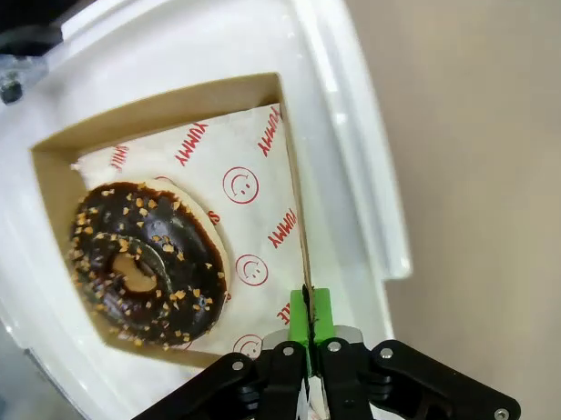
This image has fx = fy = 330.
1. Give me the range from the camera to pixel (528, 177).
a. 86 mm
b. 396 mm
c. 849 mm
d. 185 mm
d. 185 mm
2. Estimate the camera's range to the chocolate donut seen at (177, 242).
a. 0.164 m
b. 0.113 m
a. 0.164 m
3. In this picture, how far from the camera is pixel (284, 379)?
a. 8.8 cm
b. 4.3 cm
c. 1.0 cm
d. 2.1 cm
a. 8.8 cm
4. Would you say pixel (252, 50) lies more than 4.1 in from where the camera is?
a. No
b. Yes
b. Yes
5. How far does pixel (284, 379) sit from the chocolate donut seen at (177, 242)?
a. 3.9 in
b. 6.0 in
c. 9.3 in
a. 3.9 in
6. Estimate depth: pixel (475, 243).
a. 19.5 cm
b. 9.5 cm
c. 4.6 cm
a. 19.5 cm
